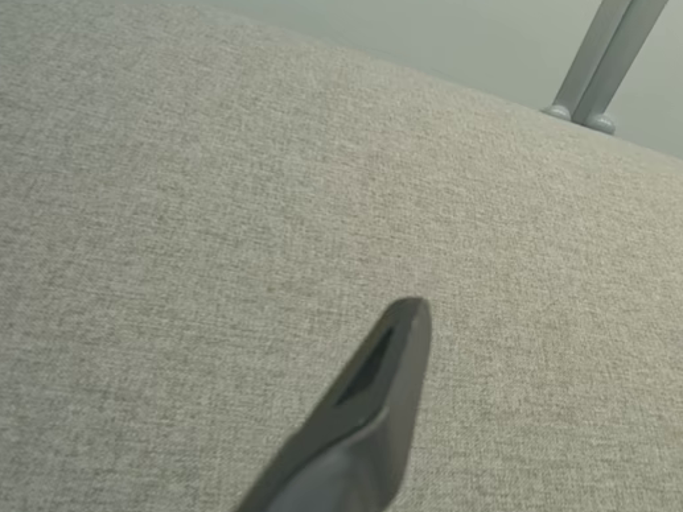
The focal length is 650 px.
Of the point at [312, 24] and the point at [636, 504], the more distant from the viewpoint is the point at [312, 24].
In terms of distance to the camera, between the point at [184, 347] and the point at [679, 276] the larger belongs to the point at [679, 276].
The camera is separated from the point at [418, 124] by 304mm.
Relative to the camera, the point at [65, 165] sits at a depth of 226mm.
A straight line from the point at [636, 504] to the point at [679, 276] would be 128mm long.
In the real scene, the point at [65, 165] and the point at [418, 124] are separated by 143mm, point to point.
